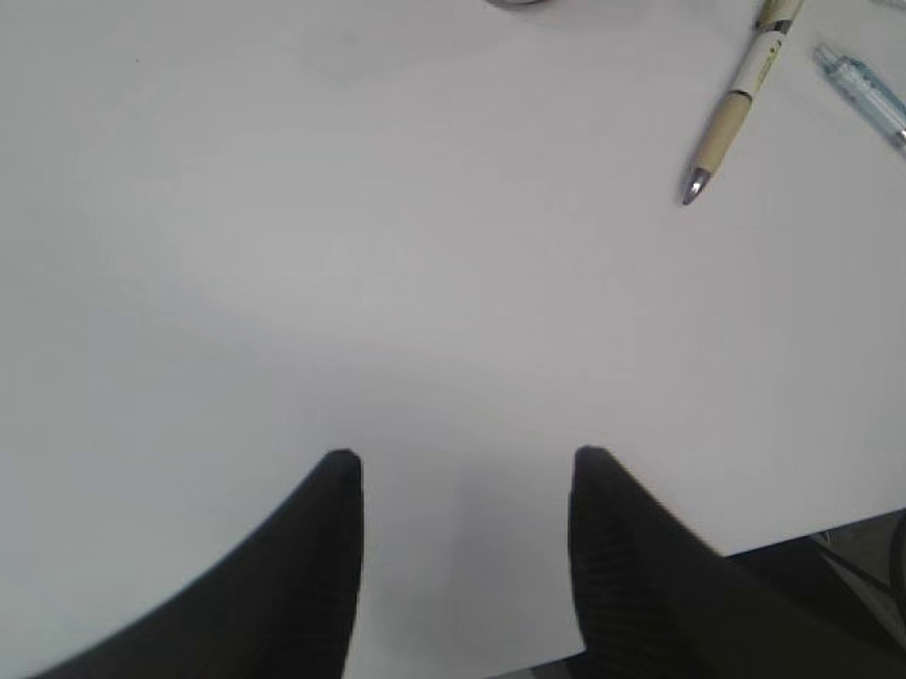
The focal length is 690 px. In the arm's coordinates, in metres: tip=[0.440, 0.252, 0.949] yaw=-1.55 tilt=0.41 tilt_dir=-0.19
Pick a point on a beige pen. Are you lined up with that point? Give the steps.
Beige pen: at (725, 128)
Going straight down, the gripper lands at: (421, 402)
Gap right in the image ≈ 0.133 m
Gap up in the image ≈ 0.121 m
Image right, in the arm's axes = (cos(yaw), sin(yaw)) = (cos(-1.55), sin(-1.55)) = (0.021, -1.000)
Image up, in the arm's axes = (-sin(yaw), cos(yaw)) = (1.000, 0.021)
Move = gap right × image right + gap up × image up = 0.133 × (0.021, -1.000) + 0.121 × (1.000, 0.021) = (0.124, -0.130) m
New position = tip + move = (0.440, 0.252) + (0.124, -0.130) = (0.564, 0.122) m
Length of the move = √(0.124² + (-0.130)²) = 0.180 m
Lined up (within 0.02 m)? 0.180 ≥ 0.02, so no
